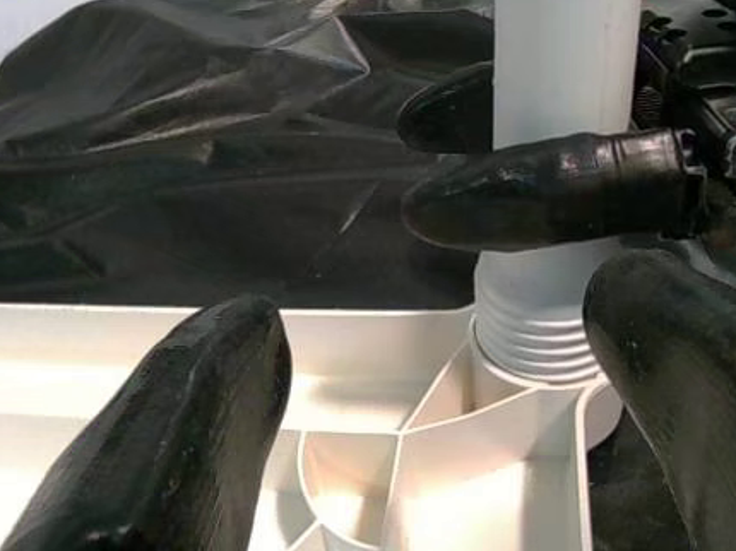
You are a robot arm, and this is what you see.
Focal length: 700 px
Q: Hey, which is nearer the camera, the surface at (522, 447) or the surface at (243, 2)?
A: surface at (522, 447)
Q: Say the depth of the surface at (173, 113). (in centimeters)
A: 42.7
Q: Estimate the camera's range to the surface at (130, 394). (in centimeters)
A: 7.2
Q: how far away is the surface at (41, 29) from the camera in this shot
(in centimeters)
A: 53.9
Q: What's the z-distance of the surface at (110, 28) from the camera? (in centimeters)
A: 51.4
Q: Estimate depth: the surface at (509, 392). (in centimeters)
A: 22.6
